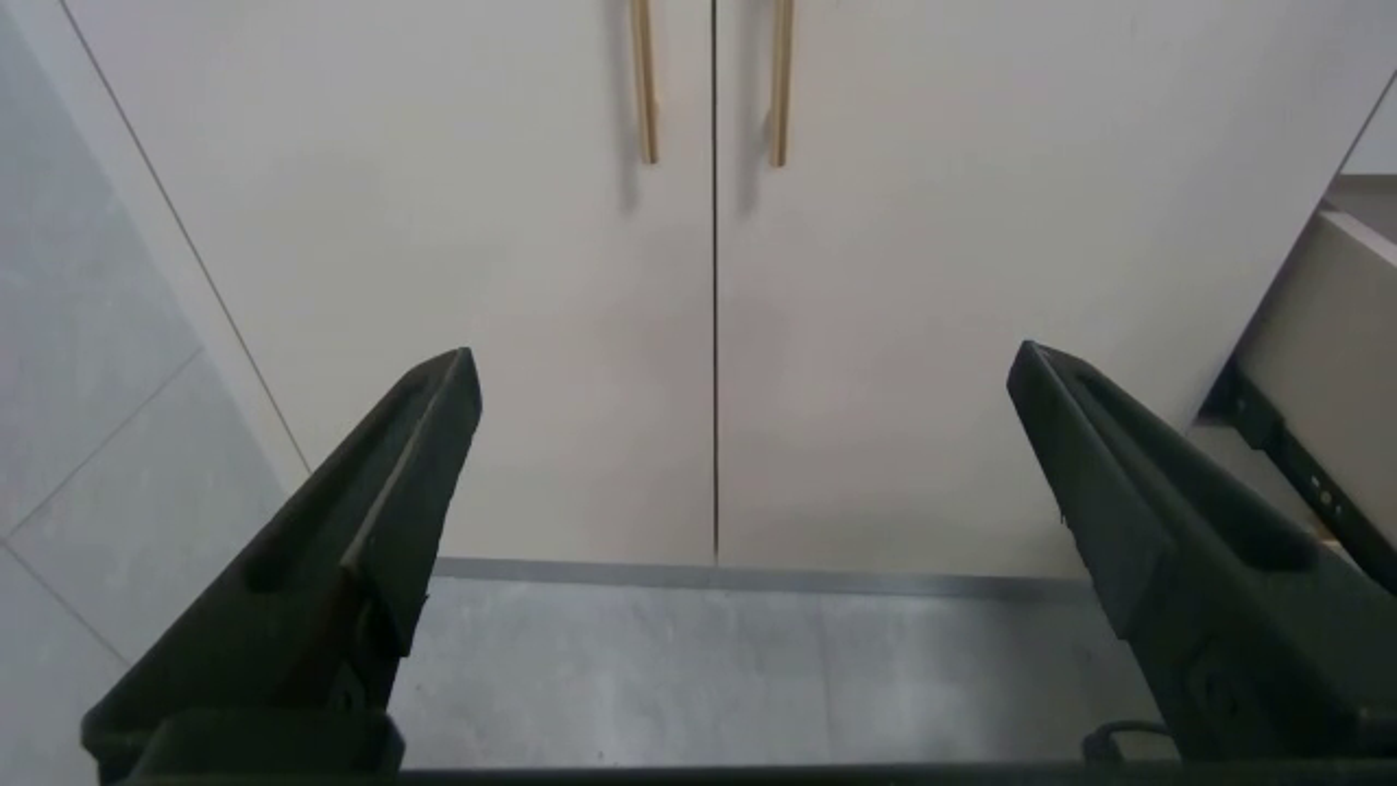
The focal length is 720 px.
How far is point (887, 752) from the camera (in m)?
0.76
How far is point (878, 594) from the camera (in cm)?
88.6
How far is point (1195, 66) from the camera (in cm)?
44.0
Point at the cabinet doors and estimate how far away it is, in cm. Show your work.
Pixel: (917, 263)
Endpoints: (719, 289), (1267, 289)
Apparent size = 1267 - 719 = 548 px
True size ≈ 41.5 cm
Depth = focal length * true size / apparent size = 720 * 41.5 / 548 = 54.5 cm
